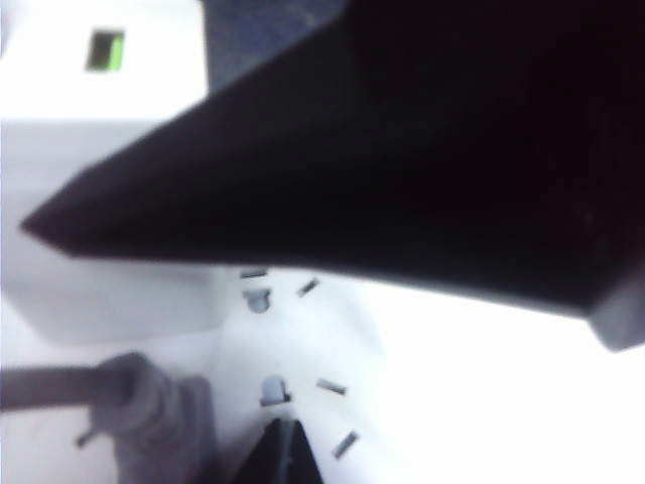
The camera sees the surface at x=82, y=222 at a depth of 0.065 m.
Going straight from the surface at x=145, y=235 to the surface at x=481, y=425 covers 0.088 m.
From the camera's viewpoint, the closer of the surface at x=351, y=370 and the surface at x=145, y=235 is the surface at x=145, y=235.
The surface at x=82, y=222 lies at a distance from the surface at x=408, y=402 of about 0.080 m.
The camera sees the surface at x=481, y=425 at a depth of 0.109 m.
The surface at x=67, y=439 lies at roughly 0.103 m from the camera.
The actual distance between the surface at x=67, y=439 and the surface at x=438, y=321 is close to 0.093 m.
